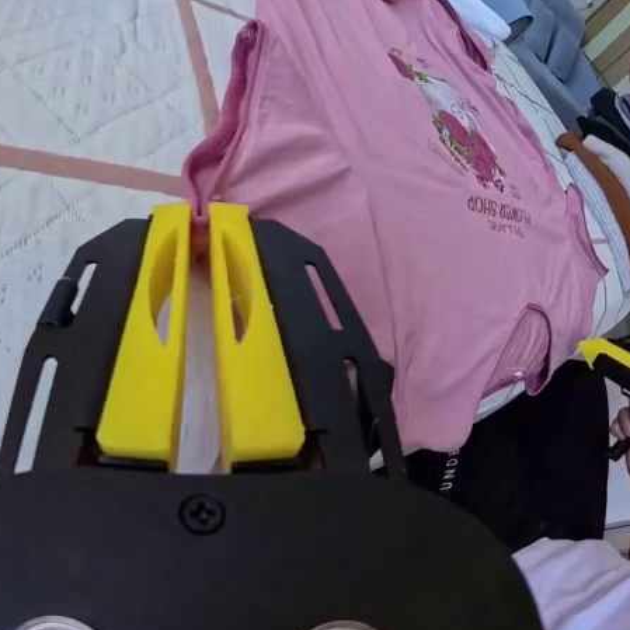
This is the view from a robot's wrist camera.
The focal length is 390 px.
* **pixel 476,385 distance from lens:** 31.6 cm.
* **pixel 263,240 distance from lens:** 10.6 cm.
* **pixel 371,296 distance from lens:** 23.9 cm.
